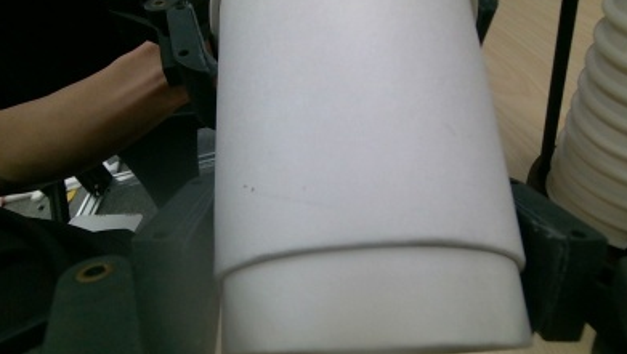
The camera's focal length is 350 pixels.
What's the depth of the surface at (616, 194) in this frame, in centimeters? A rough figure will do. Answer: 15 cm
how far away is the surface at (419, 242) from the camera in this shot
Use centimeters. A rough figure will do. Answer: 5 cm
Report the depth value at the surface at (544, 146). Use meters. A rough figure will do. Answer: 0.20 m
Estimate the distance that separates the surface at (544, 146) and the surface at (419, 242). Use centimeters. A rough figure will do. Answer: 19 cm
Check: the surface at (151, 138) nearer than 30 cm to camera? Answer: no
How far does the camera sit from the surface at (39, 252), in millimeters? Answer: 270 mm
